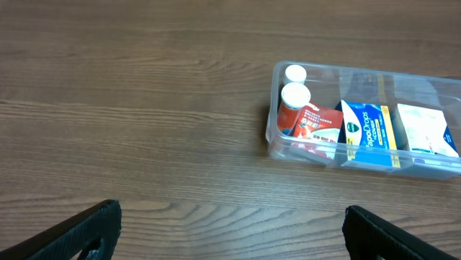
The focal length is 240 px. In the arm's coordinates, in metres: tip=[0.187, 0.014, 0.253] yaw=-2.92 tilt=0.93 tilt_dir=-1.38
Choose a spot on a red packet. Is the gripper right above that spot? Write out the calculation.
Red packet: pixel (319, 123)
Where the gripper would land: (223, 240)
Offset right in the picture ≈ 0.151 m
Offset up in the picture ≈ 0.169 m
Picture right, in the arm's axes = (cos(yaw), sin(yaw)) = (cos(-2.92), sin(-2.92)) = (-0.976, -0.220)
Picture up, in the arm's axes = (-sin(yaw), cos(yaw)) = (0.220, -0.976)
Move = offset right × picture right + offset up × picture up = 0.151 × (-0.976, -0.220) + 0.169 × (0.220, -0.976) = (-0.110, -0.198) m
New position = tip + move = (0.187, 0.014) + (-0.110, -0.198) = (0.077, -0.184) m
Distance to move = √((-0.110)² + (-0.198)²) = 0.227 m
Lined up (within 0.02 m)? 0.227 ≥ 0.02, so no
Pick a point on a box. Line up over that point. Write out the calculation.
Box: pixel (429, 92)
Where the gripper would land: (223, 240)
Offset right in the picture ≈ 0.317 m
Offset up in the picture ≈ 0.205 m
Picture right, in the arm's axes = (cos(yaw), sin(yaw)) = (cos(-2.92), sin(-2.92)) = (-0.976, -0.220)
Picture up, in the arm's axes = (-sin(yaw), cos(yaw)) = (0.220, -0.976)
Move = offset right × picture right + offset up × picture up = 0.317 × (-0.976, -0.220) + 0.205 × (0.220, -0.976) = (-0.264, -0.270) m
New position = tip + move = (0.187, 0.014) + (-0.264, -0.270) = (-0.077, -0.256) m
Distance to move = √((-0.264)² + (-0.270)²) = 0.378 m
Lined up already (within 0.02 m)? 0.378 ≥ 0.02, so no
